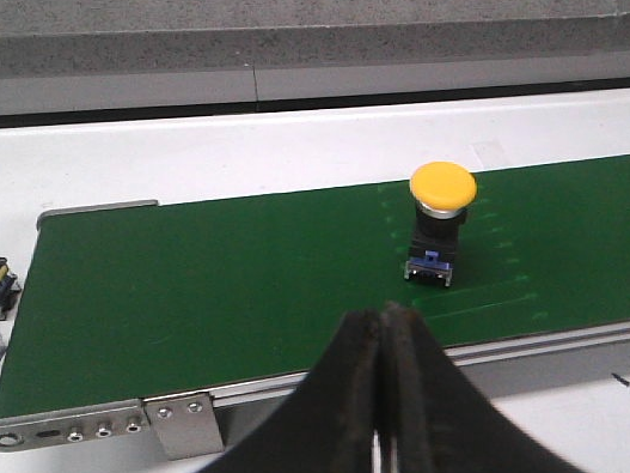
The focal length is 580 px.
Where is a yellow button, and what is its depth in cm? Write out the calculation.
Position in the image: (442, 186)
Opposite edges: (410, 186), (476, 186)
Span in the image = 476 - 410 = 66 px
Real span ~ 3.9 cm
Distance from the camera = focal length * real span / span in the image = 580 * 3.9 / 66 = 34.3 cm
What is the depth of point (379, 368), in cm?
10.5
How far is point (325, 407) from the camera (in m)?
0.08
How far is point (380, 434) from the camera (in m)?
0.11
